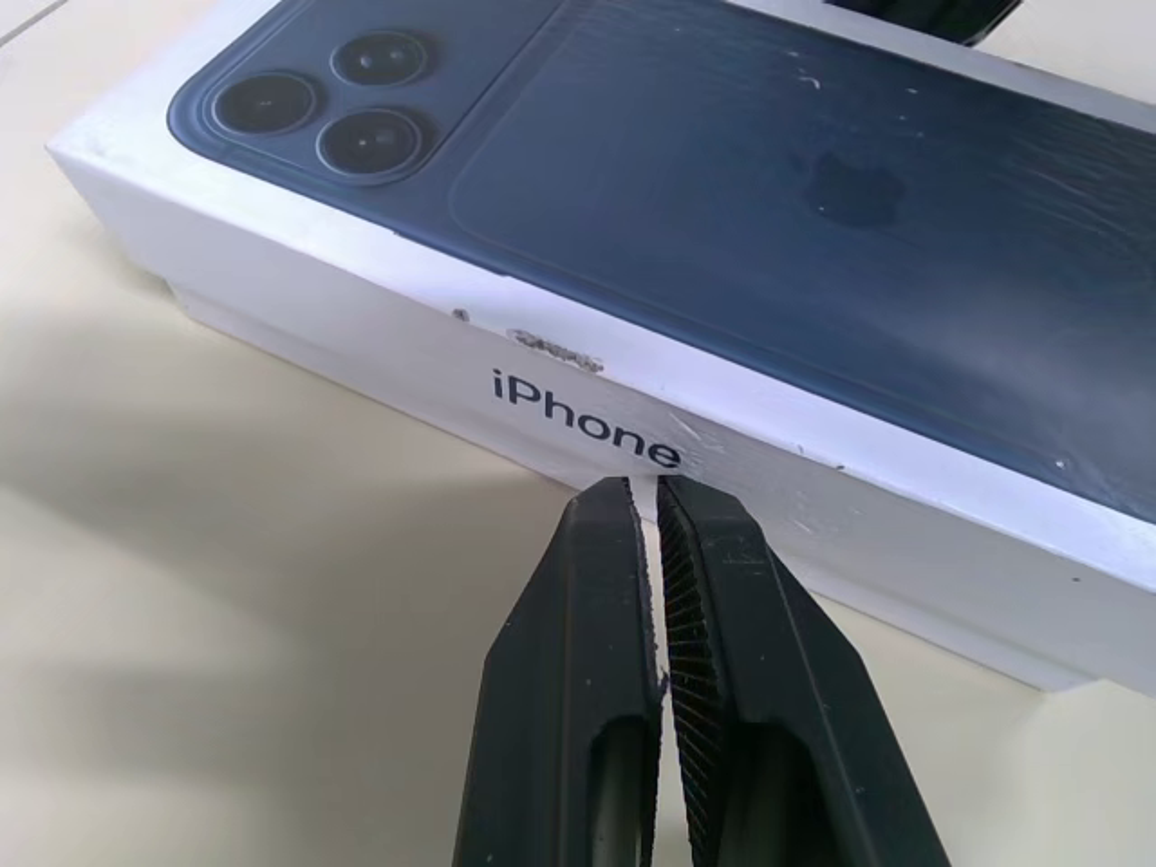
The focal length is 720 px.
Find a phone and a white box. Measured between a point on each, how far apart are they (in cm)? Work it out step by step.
Phone: pixel (916, 242), depth ≈ 10.2 cm
White box: pixel (994, 564), depth ≈ 8.7 cm
Difference across the image ≈ 4.4 cm
Depth difference = 10.2 - 8.7 = 1.5 cm
Straight-line distance = sqrt(difference across the image^2 + depth difference^2) = sqrt(4.4^2 + 1.5^2) = 4.6 cm
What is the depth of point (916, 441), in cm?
8.6
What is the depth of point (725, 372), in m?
0.088
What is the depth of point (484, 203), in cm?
9.7
